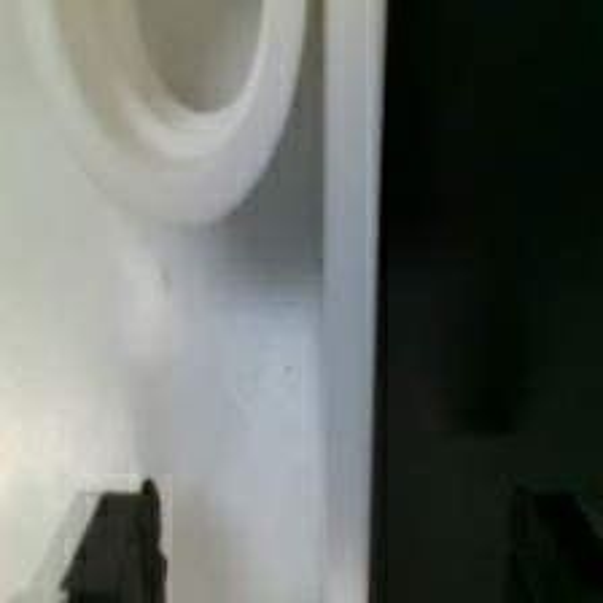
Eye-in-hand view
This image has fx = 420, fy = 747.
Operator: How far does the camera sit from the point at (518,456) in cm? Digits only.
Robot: 9.6
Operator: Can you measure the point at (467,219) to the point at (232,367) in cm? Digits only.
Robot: 5.1
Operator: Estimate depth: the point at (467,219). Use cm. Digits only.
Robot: 8.4
